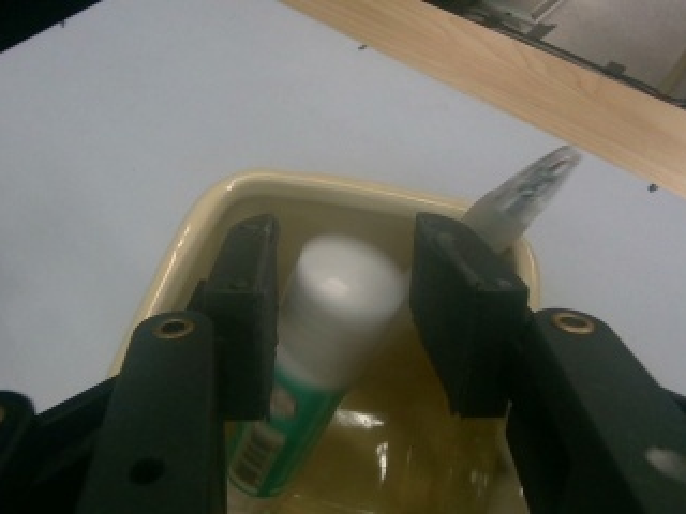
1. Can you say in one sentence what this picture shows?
Your dark gripper fingers are positioned around a white-capped green tube in a cream-coloured container that also holds a clear-tipped pen, on a pale surface with a wooden edge.
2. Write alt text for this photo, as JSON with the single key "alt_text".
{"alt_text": "Two dark gripper fingers reaching toward a green and white glue stick in a cream container, with a pen leaning out of it."}
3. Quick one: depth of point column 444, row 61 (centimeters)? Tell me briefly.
Around 35.1 cm.
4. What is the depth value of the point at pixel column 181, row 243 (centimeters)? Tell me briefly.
Roughly 10.6 cm.
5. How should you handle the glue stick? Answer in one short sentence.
Grip it gently but firmly around its sides and lift it clear of the container's rim.
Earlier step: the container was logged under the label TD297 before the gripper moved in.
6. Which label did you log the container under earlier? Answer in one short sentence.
The container was logged under the label TD297.
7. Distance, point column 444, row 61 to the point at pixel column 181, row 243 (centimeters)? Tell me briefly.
About 30.6 cm, straight-line.
